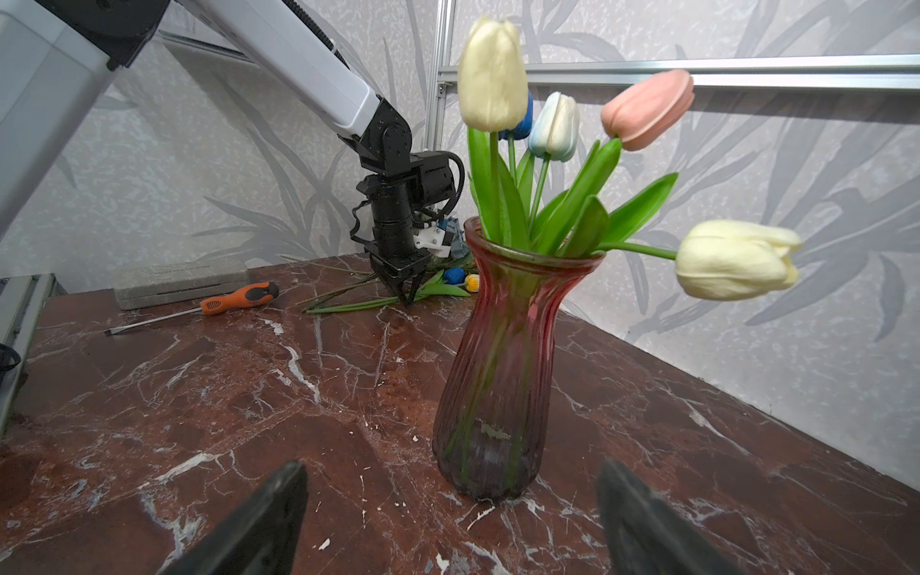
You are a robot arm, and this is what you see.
### Swiping the cream tulip at (733, 262) toward the gripper: left or right, from the camera's view?
[1] right [2] left
[2] left

### If the vase and the cream tulip at (733, 262) traded places, would the cream tulip at (733, 262) then be on the right or left of the vase in the photo?
[1] right [2] left
[2] left

### Using pixel coordinates with the origin at the top-left corner, does the vase have a larger x value than the pink tulip at (647, 109)?
[1] no [2] yes
[1] no

### Sweeping a ruler's edge top-to-bottom across the picture, which object does it meet first, the pink tulip at (647, 109) or the cream tulip at (733, 262)?
[1] the cream tulip [2] the pink tulip
[2] the pink tulip

### If the centre marker had to be moved to sit on the pink tulip at (647, 109), should the marker go right or left?
[1] left [2] right
[2] right

### If the camera moved only as far as the cream tulip at (733, 262) is away, would it still fall short of the vase?
[1] no [2] yes
[2] yes

